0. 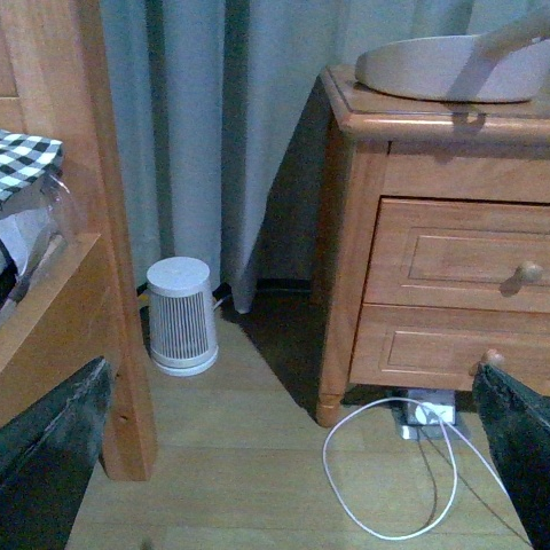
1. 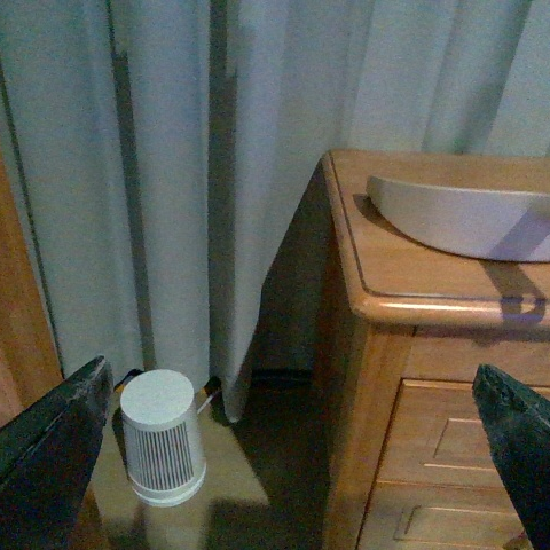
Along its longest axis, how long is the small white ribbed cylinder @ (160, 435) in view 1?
Best guess, 23.3 centimeters.

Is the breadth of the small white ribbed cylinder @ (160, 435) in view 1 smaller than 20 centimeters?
yes

